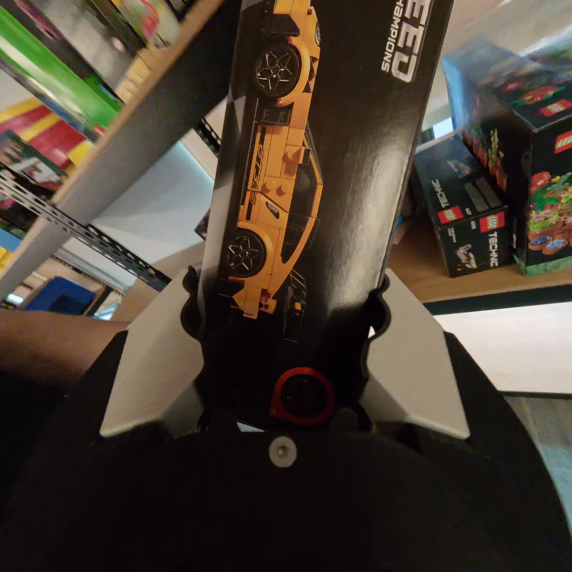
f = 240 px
Not the pixel distance, the real one: how far is the spot at pixel (3, 330) from the spot at pixel (530, 257)?
[1] 701 mm
[2] 4981 mm
[3] 2591 mm
[4] 1348 mm
[1] 701 mm
I want to know how far the spot at pixel (150, 464) is from the spot at pixel (452, 556).
[1] 86 mm
[2] 54 mm
[2] 54 mm
Does the spot at pixel (275, 187) lie farther from the camera than the spot at pixel (150, 464)?
[1] No
[2] Yes
[2] Yes
How far away does the spot at pixel (313, 354) sit from the point where this was shot?
[1] 24 mm
[2] 41 mm
[3] 116 mm
[4] 69 mm
[3] 116 mm
